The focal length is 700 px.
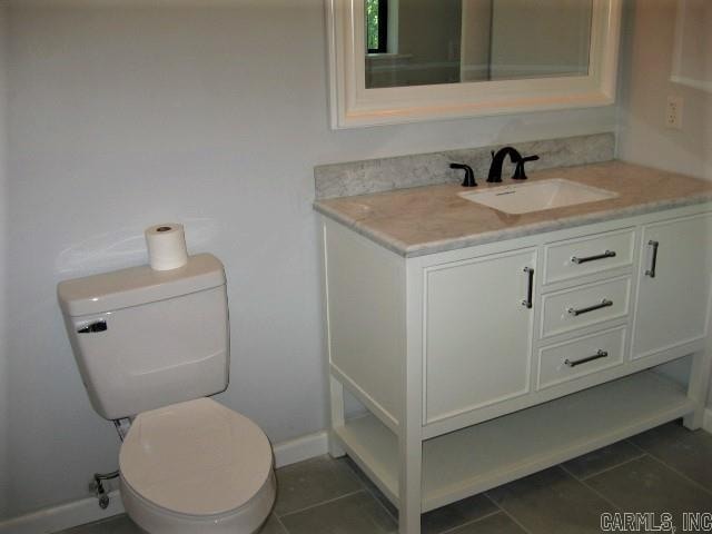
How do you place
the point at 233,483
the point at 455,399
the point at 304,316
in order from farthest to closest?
the point at 304,316 → the point at 455,399 → the point at 233,483

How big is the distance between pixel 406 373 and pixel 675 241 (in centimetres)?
96

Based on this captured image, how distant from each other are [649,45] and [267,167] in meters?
1.38

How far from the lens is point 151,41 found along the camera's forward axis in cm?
177

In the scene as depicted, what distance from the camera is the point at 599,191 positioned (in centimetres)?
218

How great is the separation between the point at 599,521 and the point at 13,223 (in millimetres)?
1758

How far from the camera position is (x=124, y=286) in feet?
5.73

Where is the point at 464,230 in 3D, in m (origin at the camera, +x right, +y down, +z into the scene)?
(0.27, -0.09, 1.76)

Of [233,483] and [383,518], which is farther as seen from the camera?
[383,518]

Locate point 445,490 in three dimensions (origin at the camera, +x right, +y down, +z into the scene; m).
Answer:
(0.25, 0.62, 1.96)

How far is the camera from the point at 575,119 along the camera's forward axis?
8.11ft

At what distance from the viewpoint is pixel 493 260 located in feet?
5.88

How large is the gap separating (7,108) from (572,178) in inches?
66.0

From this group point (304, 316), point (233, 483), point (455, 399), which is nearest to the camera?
point (233, 483)

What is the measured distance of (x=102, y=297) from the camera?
5.57 ft

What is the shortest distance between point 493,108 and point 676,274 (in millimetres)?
767

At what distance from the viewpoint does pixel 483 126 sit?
230 centimetres

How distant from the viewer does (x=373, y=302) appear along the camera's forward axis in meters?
1.87

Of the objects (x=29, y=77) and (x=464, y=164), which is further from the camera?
(x=464, y=164)

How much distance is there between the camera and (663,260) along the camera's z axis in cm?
210

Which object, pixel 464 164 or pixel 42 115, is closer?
pixel 42 115

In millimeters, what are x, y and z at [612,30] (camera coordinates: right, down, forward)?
(875, -807, 2402)

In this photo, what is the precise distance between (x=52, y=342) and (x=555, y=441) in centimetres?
149
